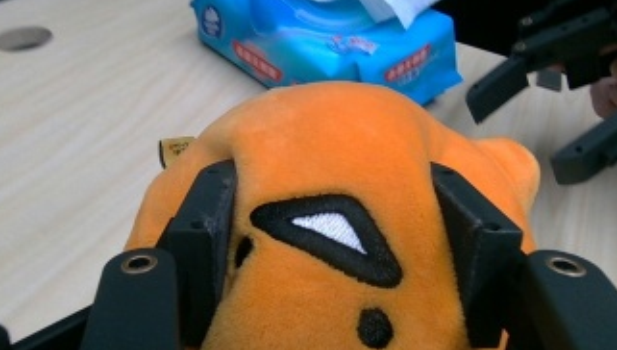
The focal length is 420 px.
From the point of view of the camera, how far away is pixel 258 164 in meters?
0.091

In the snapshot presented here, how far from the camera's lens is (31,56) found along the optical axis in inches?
13.45

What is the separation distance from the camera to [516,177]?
133 mm

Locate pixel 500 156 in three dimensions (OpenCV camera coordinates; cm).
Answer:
(6.1, -0.6, 13.5)

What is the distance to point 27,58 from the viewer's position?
1.114 feet

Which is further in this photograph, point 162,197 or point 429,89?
point 429,89

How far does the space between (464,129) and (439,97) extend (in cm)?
4.3

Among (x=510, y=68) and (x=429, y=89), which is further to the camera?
(x=429, y=89)

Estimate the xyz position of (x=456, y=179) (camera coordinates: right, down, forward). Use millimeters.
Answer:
(32, 1, 93)

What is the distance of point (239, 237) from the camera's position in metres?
0.083

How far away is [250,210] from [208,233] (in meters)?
0.015

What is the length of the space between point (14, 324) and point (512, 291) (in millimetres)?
211

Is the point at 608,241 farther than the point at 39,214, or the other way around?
the point at 608,241

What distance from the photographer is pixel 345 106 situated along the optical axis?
99mm

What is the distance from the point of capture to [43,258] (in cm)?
21.2

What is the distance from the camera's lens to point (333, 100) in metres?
0.102

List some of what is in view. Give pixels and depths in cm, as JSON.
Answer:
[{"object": "plush toy", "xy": [314, 135], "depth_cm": 9.5}]

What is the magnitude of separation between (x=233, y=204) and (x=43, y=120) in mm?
270
